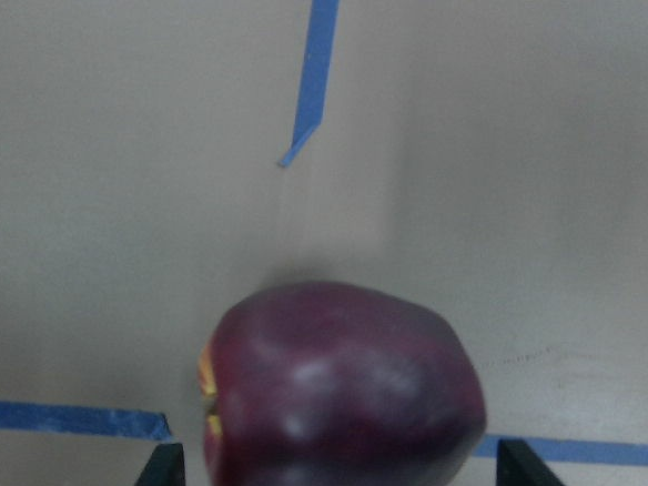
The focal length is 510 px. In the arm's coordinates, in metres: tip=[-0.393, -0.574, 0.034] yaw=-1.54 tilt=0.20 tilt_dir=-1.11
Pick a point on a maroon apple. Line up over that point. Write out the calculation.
Maroon apple: pixel (342, 387)
Spot straight below the gripper: (336, 452)
Offset right in the picture ≈ -0.003 m
Offset up in the picture ≈ 0.025 m
Picture right, in the arm's axes = (cos(yaw), sin(yaw)) = (cos(-1.54), sin(-1.54)) = (0.031, -1.000)
Picture up, in the arm's axes = (-sin(yaw), cos(yaw)) = (1.000, 0.031)
Move = offset right * picture right + offset up * picture up = -0.003 * (0.031, -1.000) + 0.025 * (1.000, 0.031) = (0.025, 0.004) m
New position = tip + move = (-0.393, -0.574) + (0.025, 0.004) = (-0.368, -0.570) m
Length of the move = sqrt(0.025^2 + 0.004^2) = 0.025 m
Lined up already (within 0.02 m)? 0.025 >= 0.02, so no
